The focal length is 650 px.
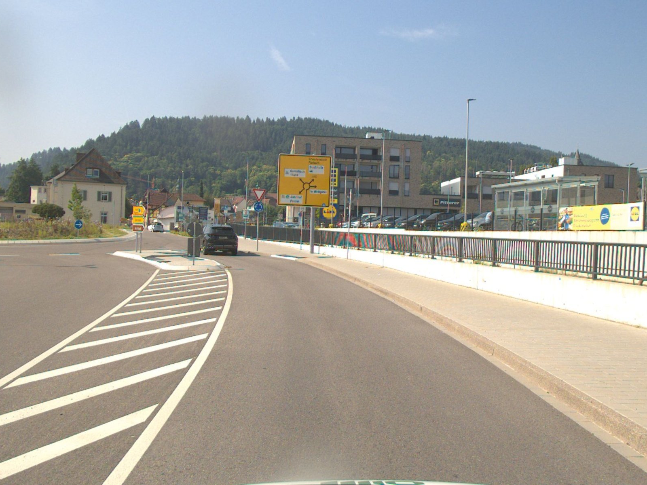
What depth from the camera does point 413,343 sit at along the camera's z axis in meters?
9.54

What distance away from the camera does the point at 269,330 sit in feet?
35.0

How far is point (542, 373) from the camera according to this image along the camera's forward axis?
707 centimetres

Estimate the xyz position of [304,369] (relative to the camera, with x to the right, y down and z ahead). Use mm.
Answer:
(-217, 1401, 7561)

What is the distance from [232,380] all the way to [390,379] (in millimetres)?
1683

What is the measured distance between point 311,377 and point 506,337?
3588 mm

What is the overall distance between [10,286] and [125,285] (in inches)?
122

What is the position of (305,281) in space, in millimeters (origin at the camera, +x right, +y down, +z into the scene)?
(-568, 1194, 21036)

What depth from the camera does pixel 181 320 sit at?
11.7 m

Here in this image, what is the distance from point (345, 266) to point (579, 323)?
15.4 metres

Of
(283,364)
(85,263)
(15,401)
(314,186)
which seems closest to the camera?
(15,401)

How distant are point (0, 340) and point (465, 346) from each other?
6607 millimetres

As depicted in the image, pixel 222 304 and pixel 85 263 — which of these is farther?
pixel 85 263

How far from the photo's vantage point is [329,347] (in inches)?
363

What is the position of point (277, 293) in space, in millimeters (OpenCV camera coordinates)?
(-1197, 1271, 17146)

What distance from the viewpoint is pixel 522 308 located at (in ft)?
43.3

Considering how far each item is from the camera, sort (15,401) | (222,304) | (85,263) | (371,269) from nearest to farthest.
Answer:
1. (15,401)
2. (222,304)
3. (371,269)
4. (85,263)

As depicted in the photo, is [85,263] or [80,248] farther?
[80,248]

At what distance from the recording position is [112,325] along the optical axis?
1097 cm

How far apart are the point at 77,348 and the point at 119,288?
30.5ft

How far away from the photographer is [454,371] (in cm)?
755

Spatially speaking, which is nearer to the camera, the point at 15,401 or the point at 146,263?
the point at 15,401

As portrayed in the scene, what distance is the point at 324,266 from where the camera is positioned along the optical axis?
89.4 feet
